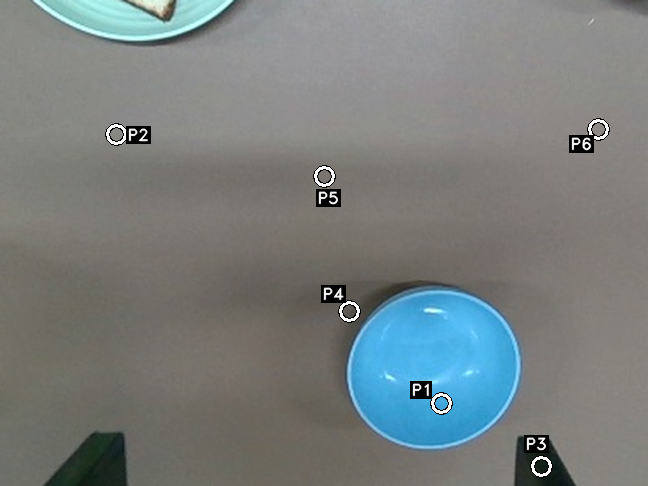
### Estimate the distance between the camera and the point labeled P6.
~20.1 inches

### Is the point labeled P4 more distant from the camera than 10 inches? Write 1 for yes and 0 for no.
1

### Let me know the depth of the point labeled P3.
~5.2 inches

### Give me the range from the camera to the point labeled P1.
~21.7 inches

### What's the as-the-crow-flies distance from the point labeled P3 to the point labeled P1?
~17.0 inches

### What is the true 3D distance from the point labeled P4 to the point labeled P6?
~9.9 inches

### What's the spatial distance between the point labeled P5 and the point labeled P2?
~6.4 inches

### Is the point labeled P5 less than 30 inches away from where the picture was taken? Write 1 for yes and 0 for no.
1

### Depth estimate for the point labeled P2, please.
~20.2 inches

